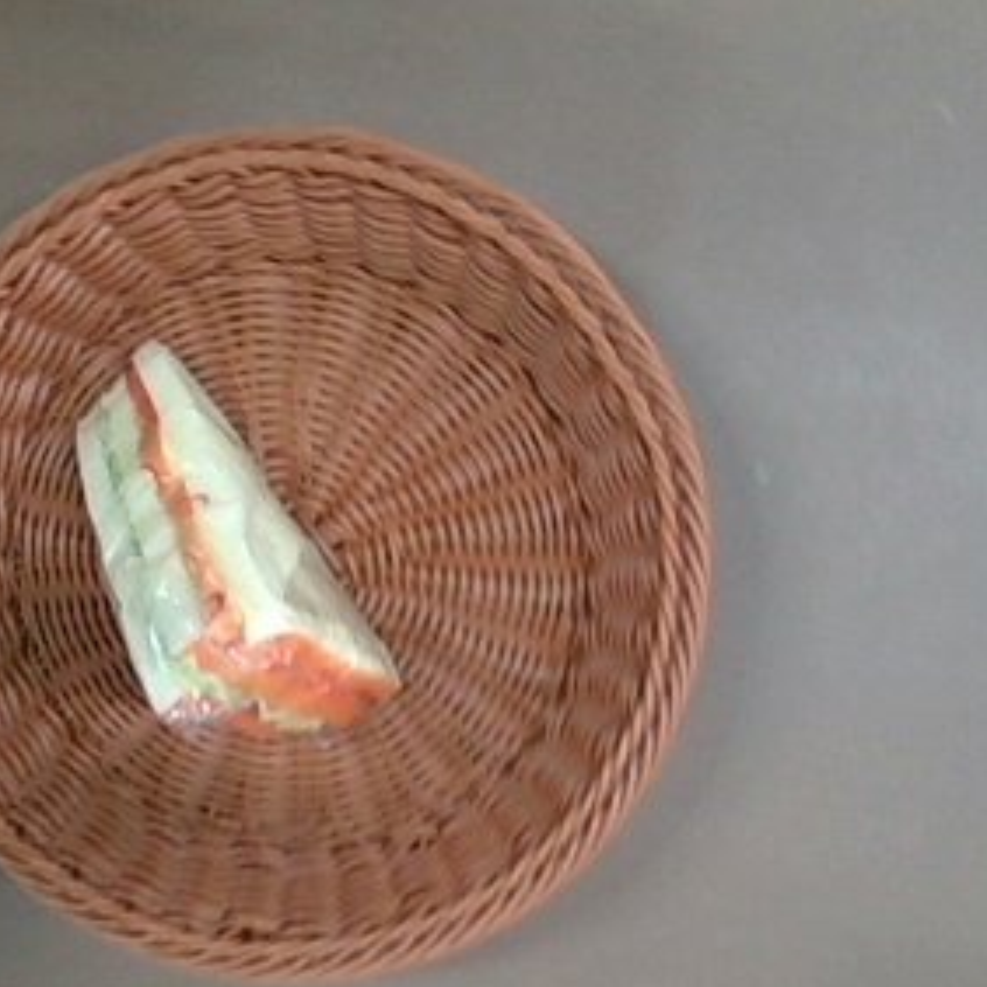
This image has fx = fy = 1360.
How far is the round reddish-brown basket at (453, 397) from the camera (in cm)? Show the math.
True span ~ 28.8 cm
Edge pixels: (287, 131), (287, 978)
Apparent span = 978 - 131 = 847 px
Distance from the camera = focal length * true span / apparent span = 1360 * 28.8 / 847 = 46.2 cm
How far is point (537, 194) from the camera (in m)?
0.489
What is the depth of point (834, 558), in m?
0.504
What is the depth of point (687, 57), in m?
0.479
